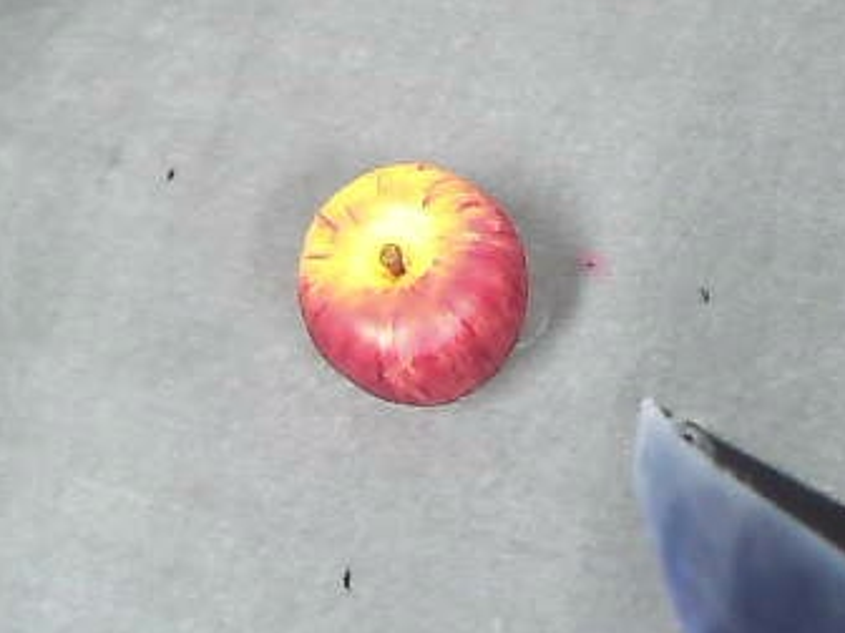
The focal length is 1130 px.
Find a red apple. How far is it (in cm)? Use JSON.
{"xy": [418, 285], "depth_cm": 33.0}
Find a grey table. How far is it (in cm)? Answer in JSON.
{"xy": [79, 290], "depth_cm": 41.9}
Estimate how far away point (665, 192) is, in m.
0.394
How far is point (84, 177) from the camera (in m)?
0.442
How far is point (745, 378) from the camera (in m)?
0.360
